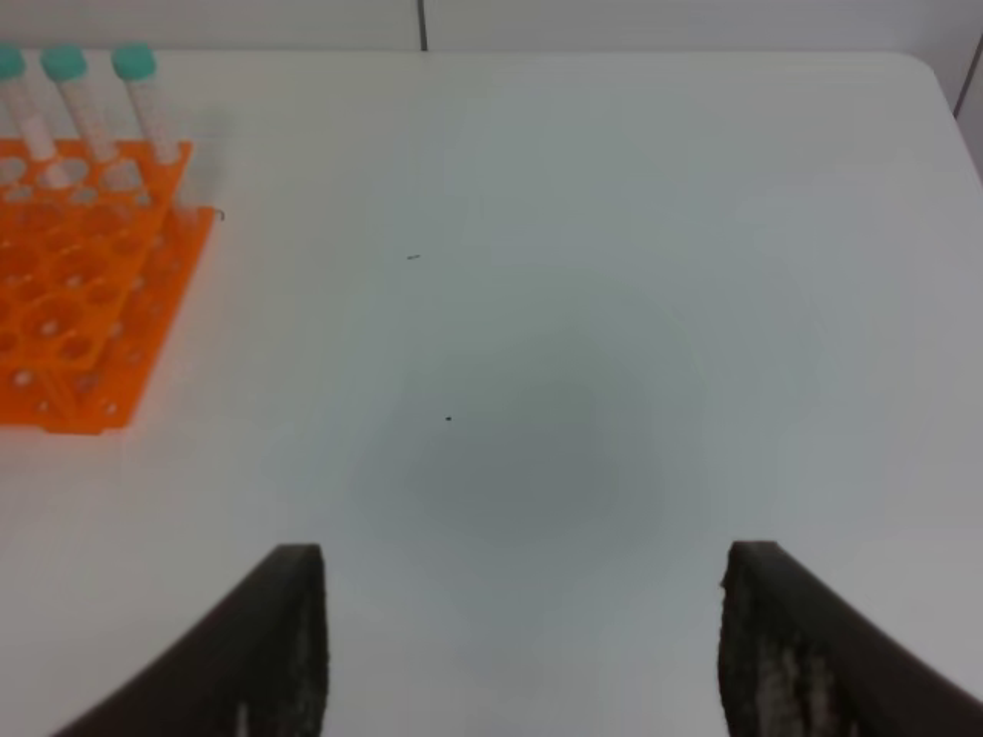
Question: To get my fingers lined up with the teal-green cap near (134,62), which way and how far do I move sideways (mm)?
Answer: left: 171 mm

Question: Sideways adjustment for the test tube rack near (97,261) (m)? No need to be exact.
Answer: left: 0.19 m

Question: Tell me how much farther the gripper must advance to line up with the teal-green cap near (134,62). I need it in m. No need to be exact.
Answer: 0.40 m

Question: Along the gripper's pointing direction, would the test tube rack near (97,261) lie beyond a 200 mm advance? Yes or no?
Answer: yes

